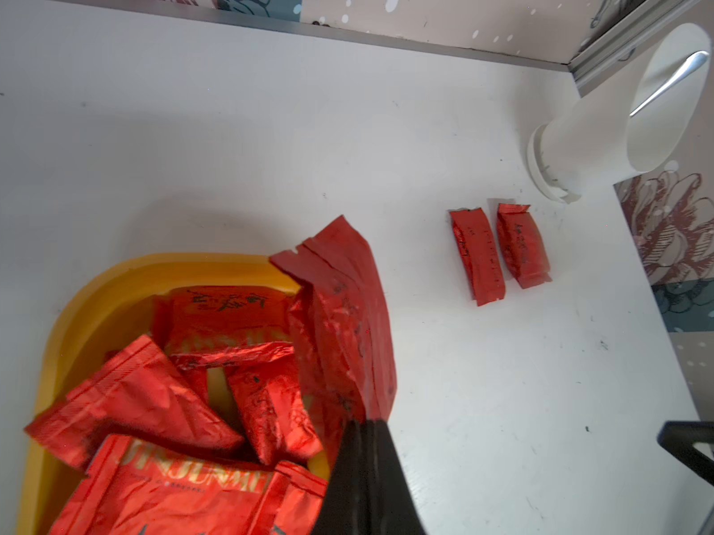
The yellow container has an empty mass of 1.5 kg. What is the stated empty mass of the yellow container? 1.5 kg.
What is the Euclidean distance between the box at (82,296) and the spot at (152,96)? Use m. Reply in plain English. Roughly 0.178 m in a straight line.
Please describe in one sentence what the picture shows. A dark gripper holds a crinkled red packet near a yellow container of similar packets on a white surface, with two more red packets and a white cup-like vessel holding a metal utensil nearby.
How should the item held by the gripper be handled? Gently, to avoid tearing the wrapper.
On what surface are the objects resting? A white tabletop.
